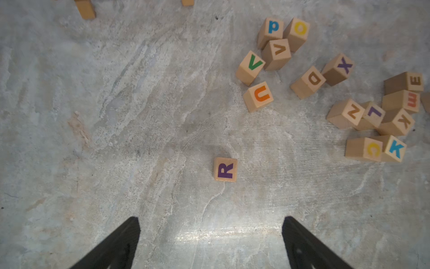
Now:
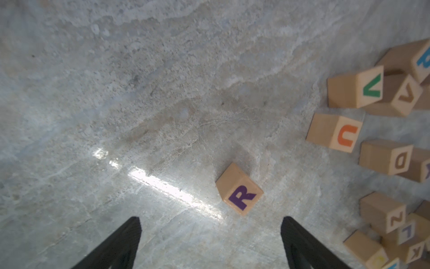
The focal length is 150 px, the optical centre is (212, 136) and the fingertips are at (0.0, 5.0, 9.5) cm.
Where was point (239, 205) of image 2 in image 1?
[227, 176]
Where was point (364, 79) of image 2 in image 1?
[245, 63]
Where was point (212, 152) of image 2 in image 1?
[199, 160]
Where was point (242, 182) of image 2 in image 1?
[219, 161]
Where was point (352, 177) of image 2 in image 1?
[305, 109]
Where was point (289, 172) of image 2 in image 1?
[255, 138]
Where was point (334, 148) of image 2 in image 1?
[261, 105]
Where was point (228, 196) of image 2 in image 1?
[217, 175]
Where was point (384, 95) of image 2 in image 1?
[266, 59]
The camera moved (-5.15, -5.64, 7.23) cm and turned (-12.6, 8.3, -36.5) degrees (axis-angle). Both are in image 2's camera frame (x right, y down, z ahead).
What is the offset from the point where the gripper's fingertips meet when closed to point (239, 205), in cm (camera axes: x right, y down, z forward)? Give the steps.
Match in image 1: (227, 176)
Lens distortion: small
With the camera's turn undone = (227, 176) rotated by (12.6, -8.3, 36.5) degrees = (190, 139)
Shift in y = 139 - 205 = -66 px
Pixels from centre = 139 - 136 = 3 px
Depth = (focal length × move down - pixels from centre × move ahead) / shift = (150 × (-5.64) - 3 × 7.23) / (-66) = (-846 - 21.69) / (-66) = -867.69 / (-66) = 13.1 cm
Right of the camera ≈ 2.4 cm
Down from the camera ≈ 5.6 cm
From the fingertips = (right, down, depth) - fingertips = (2.4, 5.6, 13.1) - (0.0, 5.0, 9.5) = (2.4, 0.6, 3.6) cm
Would the fingertips close on that exact spot? no
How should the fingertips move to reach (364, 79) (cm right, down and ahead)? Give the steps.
Match in image 1: (245, 63)
Lens distortion: small
With the camera's turn undone = (245, 63) rotated by (12.6, -8.3, 36.5) degrees = (277, 55)
Shift in x = 277 - 364 = -87 px
Pixels from centre = 277 - 212 = 65 px
Depth = (focal length × move right - pixels from centre × move ahead) / shift = (150 × (-5.15) - 65 × 7.23) / (-87) = (-772.5 - 469.95) / (-87) = -1242.45 / (-87) = 14.3 cm
Right of the camera ≈ 14.5 cm
Down from the camera ≈ -5.1 cm
From the fingertips = (right, down, depth) - fingertips = (14.5, -5.1, 14.3) - (0.0, 5.0, 9.5) = (14.5, -10.1, 4.8) cm
Would the fingertips close on that exact spot? no
